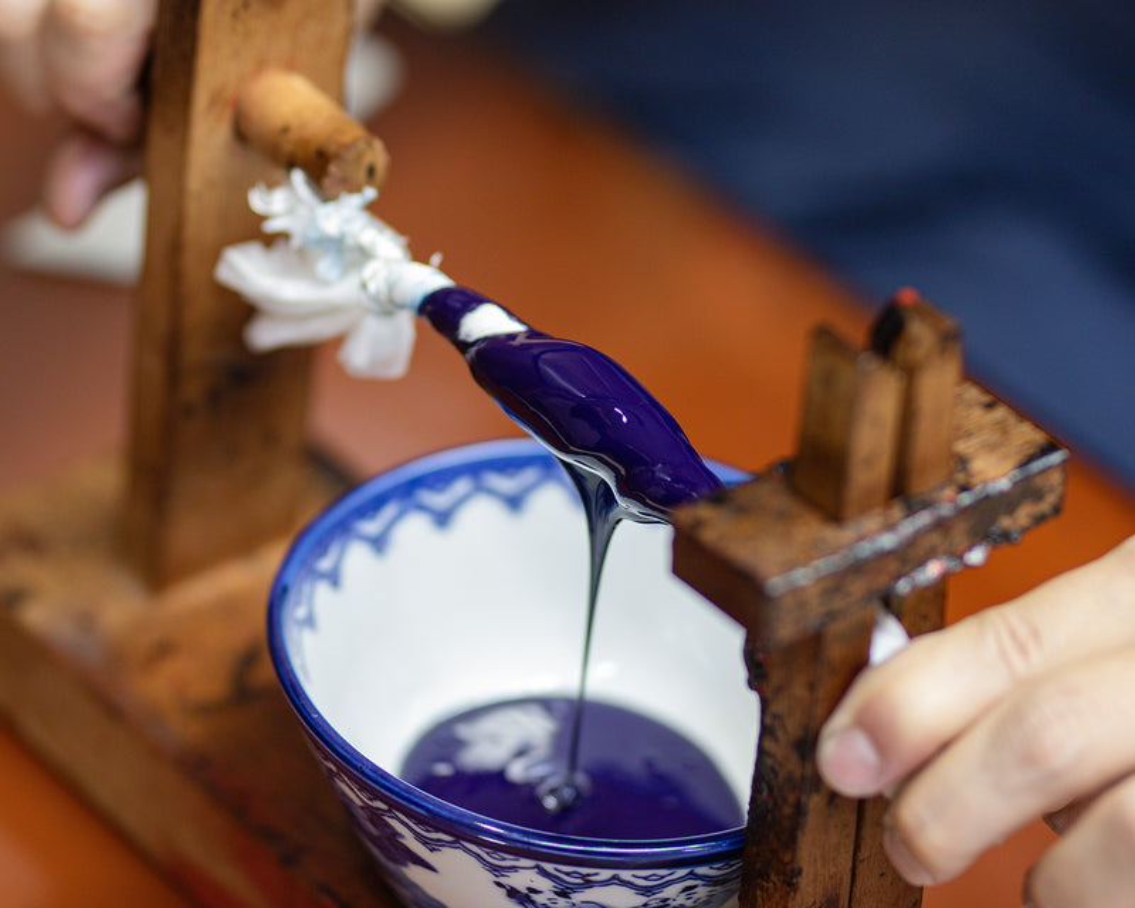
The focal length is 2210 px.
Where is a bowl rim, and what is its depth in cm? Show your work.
Pixel: (407, 792)
Edge pixels: (327, 507), (595, 864)
Size in the image = √((595 − 327)² + (864 − 507)²) = 446 px
Actual size ≈ 9.1 cm
Distance = focal length × actual size ÷ size in the image = 2210 × 9.1 ÷ 446 = 45.1 cm
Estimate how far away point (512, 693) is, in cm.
57.9
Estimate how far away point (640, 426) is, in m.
0.46
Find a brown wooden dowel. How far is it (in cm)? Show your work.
Pixel: (308, 132)
Edge pixels: (241, 88), (382, 182)
Size in the image = √((382 − 241)² + (182 − 88)²) = 169 px
Actual size ≈ 4.0 cm
Distance = focal length × actual size ÷ size in the image = 2210 × 4.0 ÷ 169 = 52.3 cm
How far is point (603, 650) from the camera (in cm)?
58.5
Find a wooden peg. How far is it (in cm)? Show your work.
Pixel: (925, 386)
Edge pixels: (915, 291), (928, 487)
Size in the image = √((928 − 915)² + (487 − 291)²) = 196 px
Actual size ≈ 3.6 cm
Distance = focal length × actual size ÷ size in the image = 2210 × 3.6 ÷ 196 = 40.6 cm
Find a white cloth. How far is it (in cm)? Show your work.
Pixel: (315, 308)
Edge pixels: (220, 260), (409, 358)
Size in the image = √((409 − 220)² + (358 − 260)²) = 213 px
Actual size ≈ 5.2 cm
Distance = focal length × actual size ÷ size in the image = 2210 × 5.2 ÷ 213 = 54.0 cm
